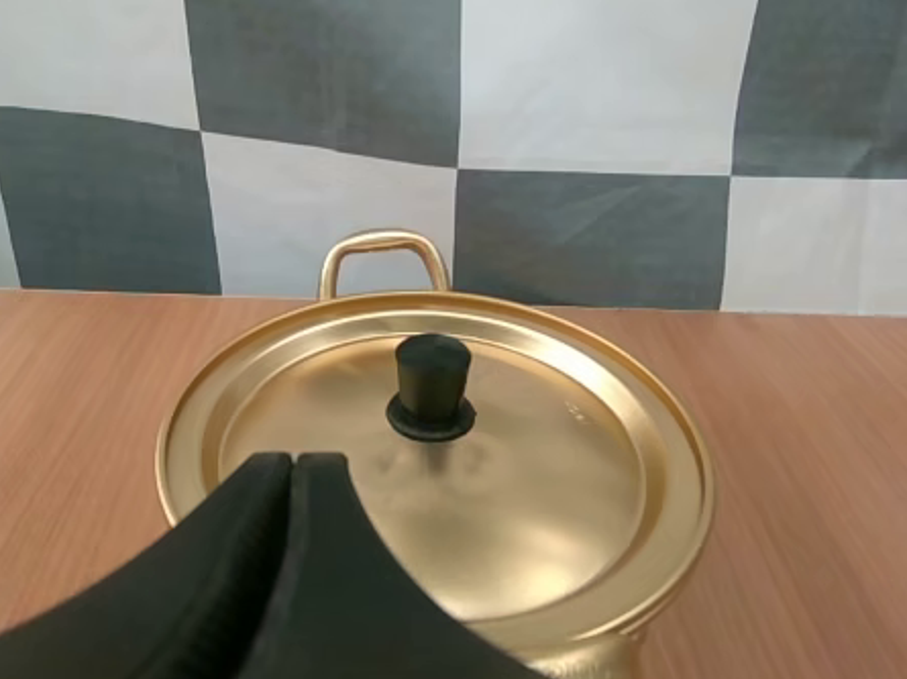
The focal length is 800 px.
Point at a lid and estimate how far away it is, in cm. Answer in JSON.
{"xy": [535, 478], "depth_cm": 23.5}
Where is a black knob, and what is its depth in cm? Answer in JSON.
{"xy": [431, 408], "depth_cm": 24.4}
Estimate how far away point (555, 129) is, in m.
0.438
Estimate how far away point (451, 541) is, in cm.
21.1
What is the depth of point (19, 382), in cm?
39.0
